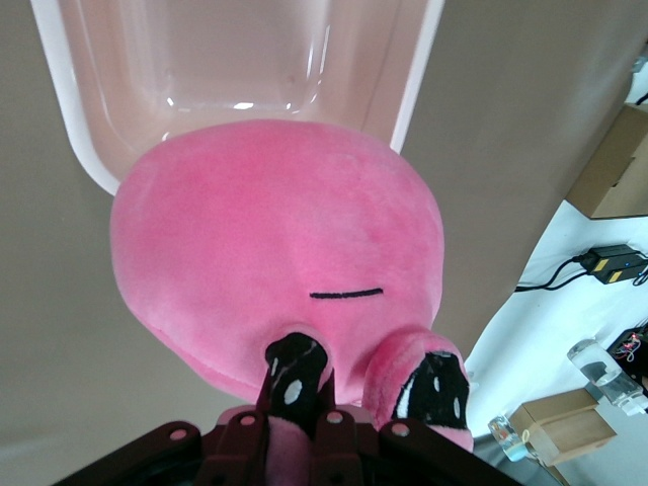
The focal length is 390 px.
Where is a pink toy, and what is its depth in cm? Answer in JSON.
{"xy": [259, 232], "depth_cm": 16.5}
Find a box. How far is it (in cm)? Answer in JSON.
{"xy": [565, 427], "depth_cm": 120.4}
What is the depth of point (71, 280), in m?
0.46
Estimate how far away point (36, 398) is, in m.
0.56
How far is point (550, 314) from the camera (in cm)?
89.4
